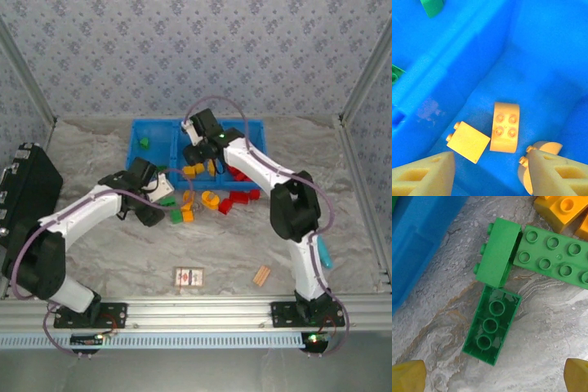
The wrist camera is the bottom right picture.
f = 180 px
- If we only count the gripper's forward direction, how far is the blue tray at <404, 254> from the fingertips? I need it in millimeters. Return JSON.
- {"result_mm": 55}
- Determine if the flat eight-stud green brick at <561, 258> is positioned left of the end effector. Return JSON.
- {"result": false}
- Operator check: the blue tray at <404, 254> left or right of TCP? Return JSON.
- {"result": "left"}
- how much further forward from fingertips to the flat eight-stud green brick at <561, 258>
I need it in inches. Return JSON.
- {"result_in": 2.5}
